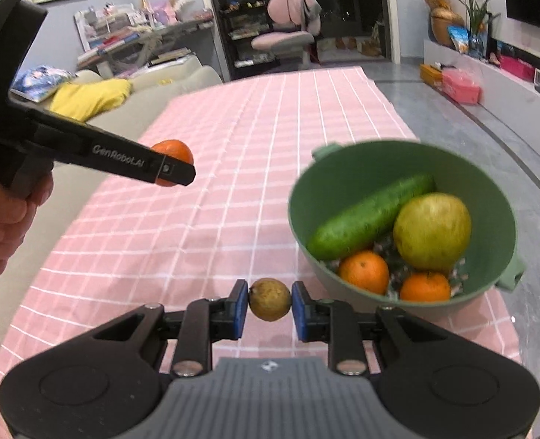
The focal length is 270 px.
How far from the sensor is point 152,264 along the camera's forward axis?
316 mm

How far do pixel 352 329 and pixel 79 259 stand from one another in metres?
0.41

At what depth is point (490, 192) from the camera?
197 millimetres

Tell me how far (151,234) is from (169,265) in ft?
0.25

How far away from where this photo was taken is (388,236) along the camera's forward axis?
24.2 centimetres

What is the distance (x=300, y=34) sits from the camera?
173.5cm

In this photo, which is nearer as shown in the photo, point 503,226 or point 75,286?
point 503,226

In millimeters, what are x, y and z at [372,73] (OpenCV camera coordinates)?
(900, -1274, 2078)

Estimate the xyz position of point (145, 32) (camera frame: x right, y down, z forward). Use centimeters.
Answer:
(-75.2, -112.7, 127.7)

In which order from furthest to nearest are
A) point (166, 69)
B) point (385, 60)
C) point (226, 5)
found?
point (385, 60) → point (226, 5) → point (166, 69)

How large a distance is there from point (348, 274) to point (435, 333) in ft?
0.51

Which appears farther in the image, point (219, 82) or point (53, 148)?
point (219, 82)

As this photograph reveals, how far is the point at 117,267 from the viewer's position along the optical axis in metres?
0.32

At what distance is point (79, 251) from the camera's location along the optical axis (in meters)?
0.36

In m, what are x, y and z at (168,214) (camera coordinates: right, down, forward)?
(-0.147, -0.007, 0.384)

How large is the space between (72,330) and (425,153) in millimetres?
446

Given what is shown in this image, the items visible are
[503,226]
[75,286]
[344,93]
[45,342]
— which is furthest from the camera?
[344,93]

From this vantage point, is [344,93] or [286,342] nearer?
[286,342]

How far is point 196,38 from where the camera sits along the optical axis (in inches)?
86.47

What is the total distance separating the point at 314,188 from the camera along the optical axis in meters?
0.26

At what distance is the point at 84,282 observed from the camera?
0.31 metres

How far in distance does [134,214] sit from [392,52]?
2.92 metres

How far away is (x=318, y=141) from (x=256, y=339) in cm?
34.7
